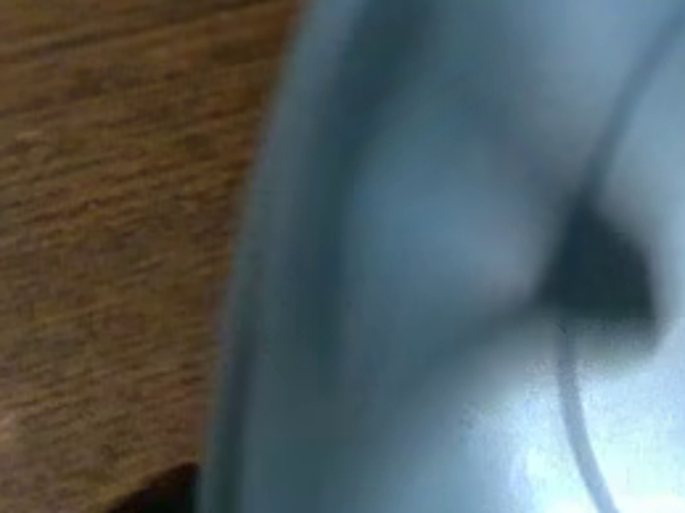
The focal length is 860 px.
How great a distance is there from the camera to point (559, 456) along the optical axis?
0.359 ft

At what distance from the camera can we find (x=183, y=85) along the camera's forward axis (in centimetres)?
9.5

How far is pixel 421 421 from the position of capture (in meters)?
0.105

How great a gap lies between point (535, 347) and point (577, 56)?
36 mm

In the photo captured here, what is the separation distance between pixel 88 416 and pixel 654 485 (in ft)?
0.234

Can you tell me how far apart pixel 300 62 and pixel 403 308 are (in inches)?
1.18

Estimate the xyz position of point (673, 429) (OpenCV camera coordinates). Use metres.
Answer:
(0.044, 0.023, 0.111)

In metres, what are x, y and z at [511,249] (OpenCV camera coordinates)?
(0.020, -0.001, 0.101)

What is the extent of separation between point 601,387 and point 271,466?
0.042m

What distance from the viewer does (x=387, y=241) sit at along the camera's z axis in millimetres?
98

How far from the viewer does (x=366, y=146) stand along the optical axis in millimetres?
95

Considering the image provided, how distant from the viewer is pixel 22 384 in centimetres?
10.1

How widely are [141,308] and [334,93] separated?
0.032m

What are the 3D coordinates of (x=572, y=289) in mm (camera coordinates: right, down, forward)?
(28, 4, 103)

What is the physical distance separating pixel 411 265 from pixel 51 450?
1.73 inches

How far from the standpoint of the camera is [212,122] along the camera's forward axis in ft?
0.315

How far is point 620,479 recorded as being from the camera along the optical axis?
0.112 m

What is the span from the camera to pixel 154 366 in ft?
0.336
